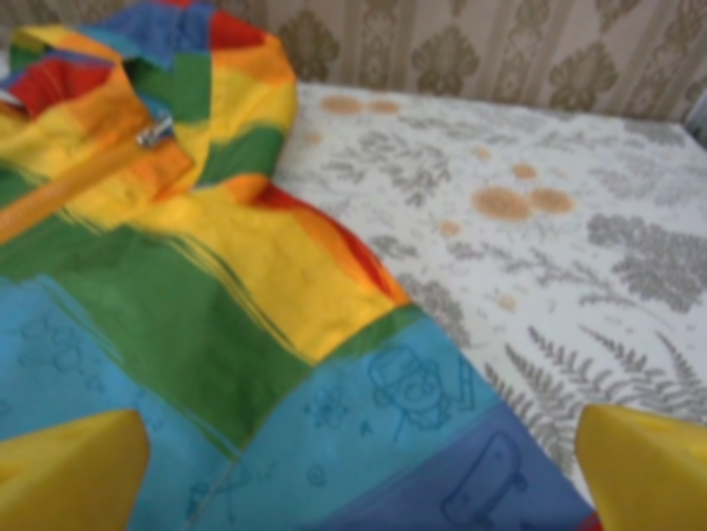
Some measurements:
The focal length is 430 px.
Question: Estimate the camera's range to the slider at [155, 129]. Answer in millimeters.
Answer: 281mm.

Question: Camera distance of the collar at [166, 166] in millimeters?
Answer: 281mm.

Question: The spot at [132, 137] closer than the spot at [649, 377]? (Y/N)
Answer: N.

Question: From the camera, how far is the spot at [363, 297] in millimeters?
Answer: 227mm.

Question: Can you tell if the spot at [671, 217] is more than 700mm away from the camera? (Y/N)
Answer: N.

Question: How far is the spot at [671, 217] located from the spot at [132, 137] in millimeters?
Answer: 382mm.

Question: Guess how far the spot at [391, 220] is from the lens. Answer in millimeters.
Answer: 285mm.

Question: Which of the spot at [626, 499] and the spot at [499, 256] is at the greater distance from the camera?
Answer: The spot at [499, 256].

